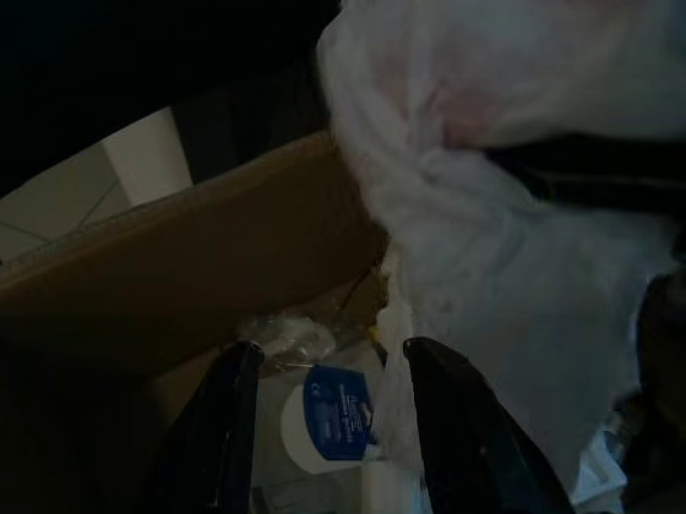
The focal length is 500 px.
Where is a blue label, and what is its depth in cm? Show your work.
Pixel: (336, 397)
Opposite edges: (336, 368), (336, 459)
Apparent size = 459 - 368 = 91 px
True size: about 6.6 cm
Distance from the camera = focal length * true size / apparent size = 500 * 6.6 / 91 = 36.3 cm
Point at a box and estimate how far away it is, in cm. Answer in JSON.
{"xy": [273, 225], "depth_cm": 34.3}
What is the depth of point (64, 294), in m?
0.286
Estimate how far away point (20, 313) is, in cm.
27.9
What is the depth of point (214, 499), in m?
0.067
